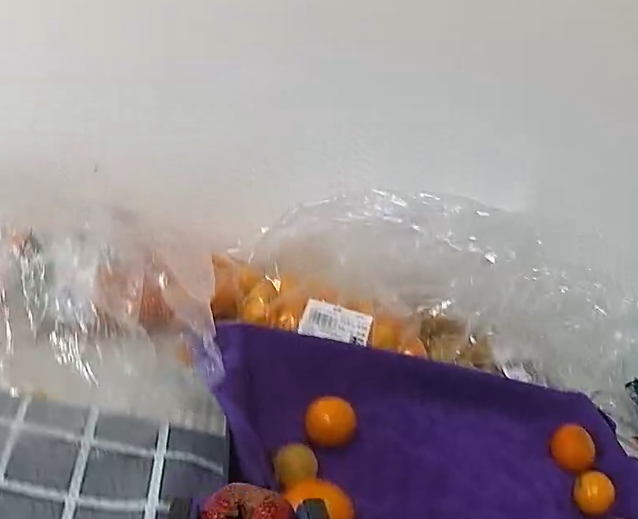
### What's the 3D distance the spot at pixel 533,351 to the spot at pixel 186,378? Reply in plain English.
Approximately 0.330 m.

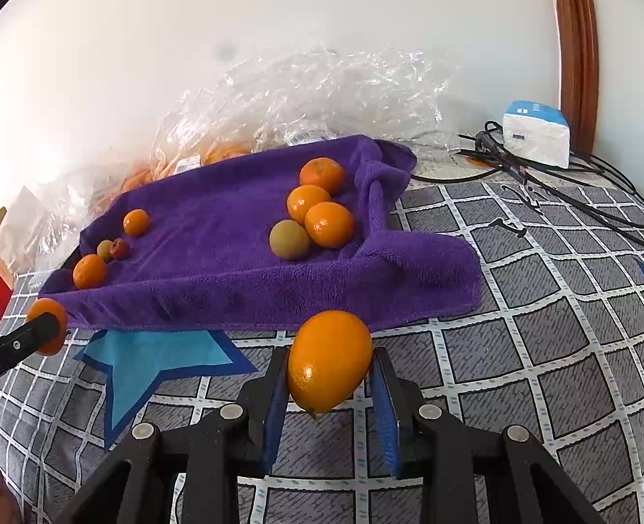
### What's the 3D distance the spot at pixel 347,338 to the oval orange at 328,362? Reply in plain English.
Approximately 0.012 m.

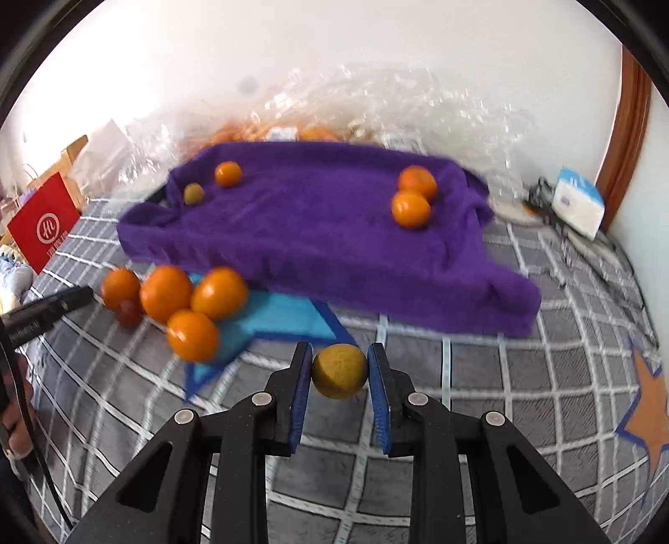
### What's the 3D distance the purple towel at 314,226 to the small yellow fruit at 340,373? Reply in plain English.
Approximately 0.151 m.

